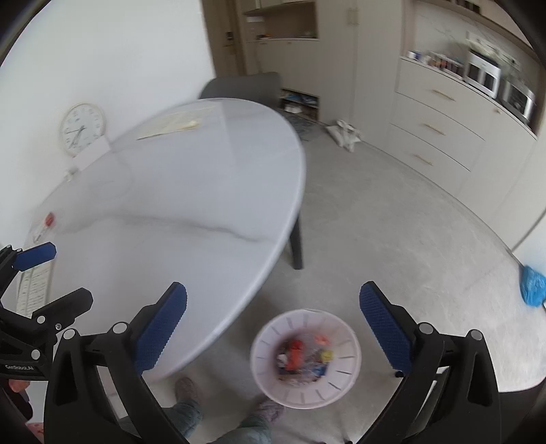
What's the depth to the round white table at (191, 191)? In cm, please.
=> About 44.1 cm
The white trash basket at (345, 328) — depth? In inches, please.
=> About 17.4 in
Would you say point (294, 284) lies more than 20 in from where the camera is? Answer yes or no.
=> Yes
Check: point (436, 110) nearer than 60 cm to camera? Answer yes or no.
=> No
